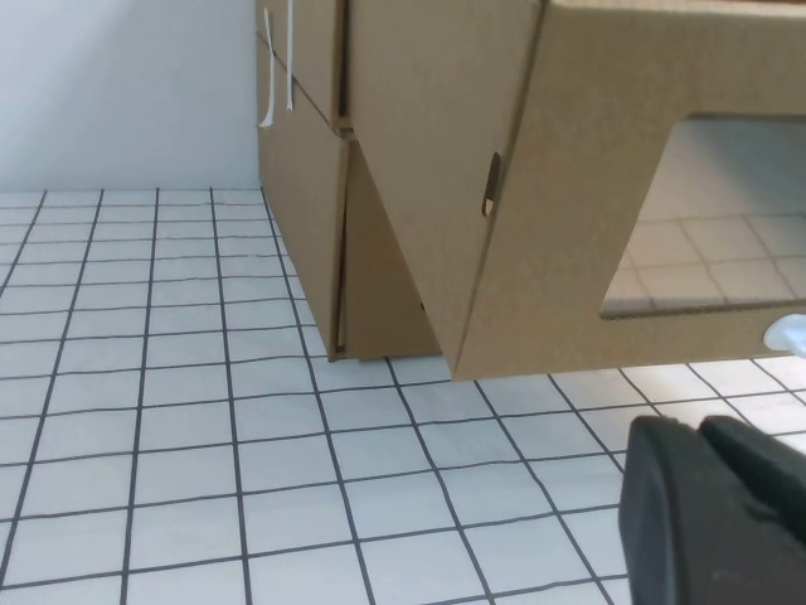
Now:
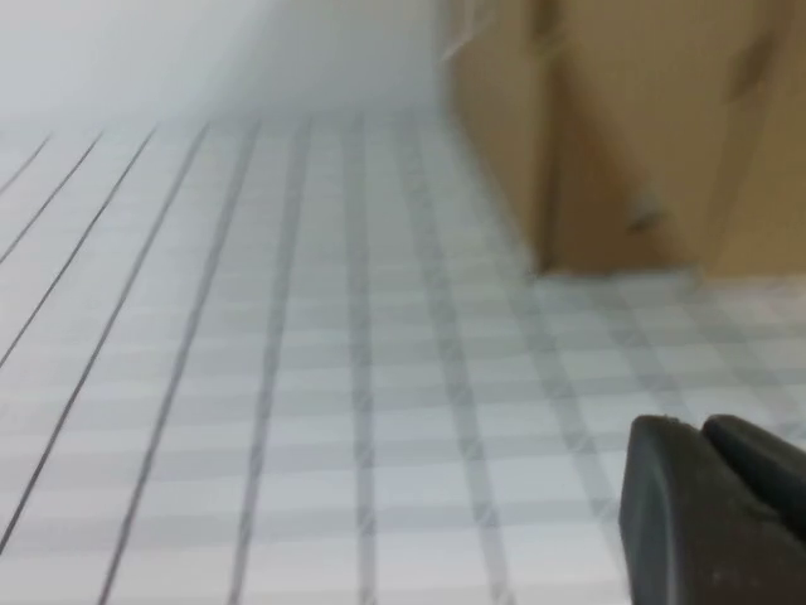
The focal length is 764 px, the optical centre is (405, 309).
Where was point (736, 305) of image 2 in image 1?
[507, 393]
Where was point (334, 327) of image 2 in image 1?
[105, 427]
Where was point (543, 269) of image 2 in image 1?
[335, 355]
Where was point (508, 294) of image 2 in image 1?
[295, 386]
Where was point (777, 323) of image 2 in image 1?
[542, 409]
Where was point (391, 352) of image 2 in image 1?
[167, 453]
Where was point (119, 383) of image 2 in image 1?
out of view
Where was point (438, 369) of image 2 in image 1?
[218, 470]
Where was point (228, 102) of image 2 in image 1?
[5, 180]
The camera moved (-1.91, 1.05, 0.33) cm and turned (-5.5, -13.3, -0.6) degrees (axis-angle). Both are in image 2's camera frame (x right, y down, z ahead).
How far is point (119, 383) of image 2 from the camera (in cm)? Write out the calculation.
Same point in image 1: out of view, so can't triangulate
Depth ≈ 39.1 cm
